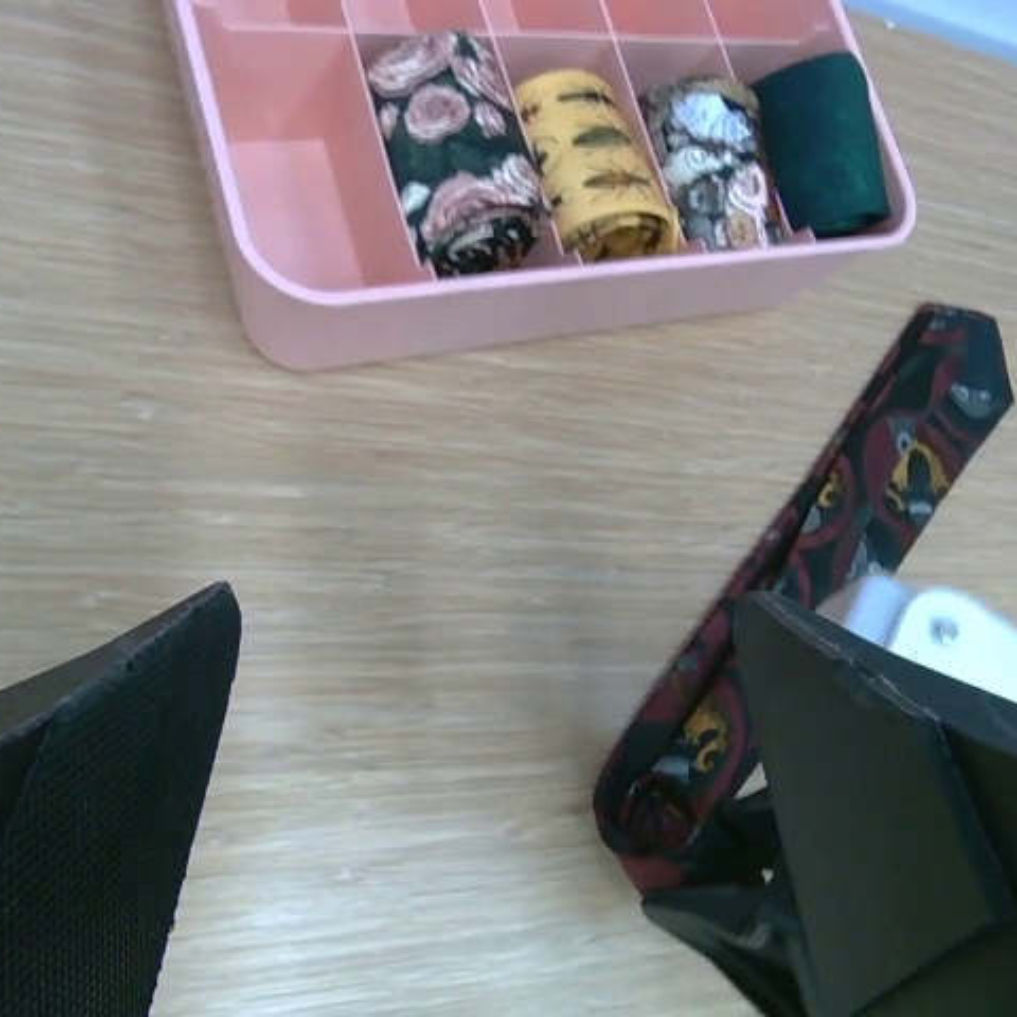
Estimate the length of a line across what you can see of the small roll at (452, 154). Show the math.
Real size ≈ 5.0 cm
Opposite edges: (393, 172), (521, 134)
Apparent size = √((521 − 393)² + (172 − 134)²) = 134 px
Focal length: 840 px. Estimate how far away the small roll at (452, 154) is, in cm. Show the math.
Depth = focal length × real size ÷ apparent size = 840 × 5.0 ÷ 134 = 31.3 cm
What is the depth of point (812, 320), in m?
0.458
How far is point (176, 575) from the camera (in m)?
0.308
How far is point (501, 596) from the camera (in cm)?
35.2
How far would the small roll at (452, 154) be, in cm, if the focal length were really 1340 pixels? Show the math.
Depth = focal length × real size ÷ apparent size = 1340 × 5.0 ÷ 134 = 50.0 cm
